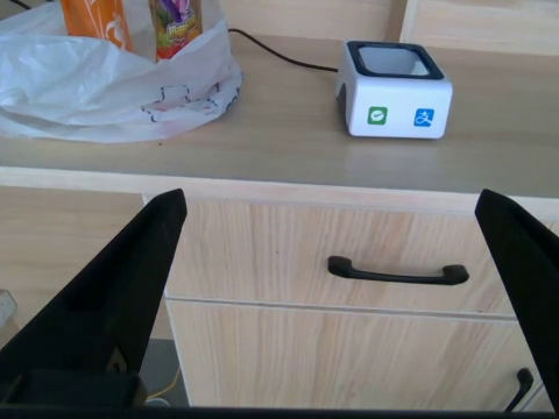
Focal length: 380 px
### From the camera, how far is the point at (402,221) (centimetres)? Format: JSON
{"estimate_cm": 32.6}

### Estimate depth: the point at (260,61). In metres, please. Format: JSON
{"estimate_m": 0.579}

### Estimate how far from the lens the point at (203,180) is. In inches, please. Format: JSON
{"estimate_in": 12.3}

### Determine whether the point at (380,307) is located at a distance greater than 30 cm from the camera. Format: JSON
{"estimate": true}

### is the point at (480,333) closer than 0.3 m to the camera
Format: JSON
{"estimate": false}

